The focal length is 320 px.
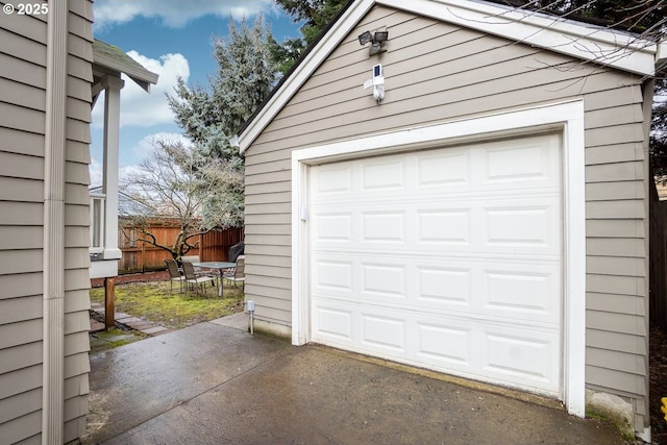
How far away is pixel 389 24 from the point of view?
3609mm

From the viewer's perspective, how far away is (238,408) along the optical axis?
2814 millimetres

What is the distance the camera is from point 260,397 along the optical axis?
9.79 feet

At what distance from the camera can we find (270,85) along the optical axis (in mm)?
13594

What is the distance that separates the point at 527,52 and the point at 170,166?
35.0ft

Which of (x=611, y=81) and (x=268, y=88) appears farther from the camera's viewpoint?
(x=268, y=88)

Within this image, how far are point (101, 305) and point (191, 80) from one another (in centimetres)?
1021

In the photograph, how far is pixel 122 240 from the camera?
10531 mm

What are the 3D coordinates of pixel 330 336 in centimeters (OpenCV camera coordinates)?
(-3, 148, 422)

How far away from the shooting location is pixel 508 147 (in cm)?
308

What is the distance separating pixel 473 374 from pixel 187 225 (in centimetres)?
975

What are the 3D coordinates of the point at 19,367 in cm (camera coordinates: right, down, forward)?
(-197, 91, 203)

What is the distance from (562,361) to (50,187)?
4.19 meters

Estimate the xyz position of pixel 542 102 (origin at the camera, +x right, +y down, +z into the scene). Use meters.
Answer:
(1.81, -1.04, 2.80)

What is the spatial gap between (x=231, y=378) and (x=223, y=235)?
424 inches

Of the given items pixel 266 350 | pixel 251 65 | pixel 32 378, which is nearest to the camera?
pixel 32 378

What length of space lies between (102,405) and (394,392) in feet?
8.63

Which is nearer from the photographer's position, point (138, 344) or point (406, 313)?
point (406, 313)

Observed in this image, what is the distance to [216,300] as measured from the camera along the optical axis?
7.21 meters

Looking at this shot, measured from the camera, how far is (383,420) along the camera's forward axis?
2.63 metres

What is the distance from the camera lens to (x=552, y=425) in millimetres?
2518

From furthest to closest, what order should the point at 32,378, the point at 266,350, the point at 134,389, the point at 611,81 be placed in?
the point at 266,350
the point at 134,389
the point at 611,81
the point at 32,378
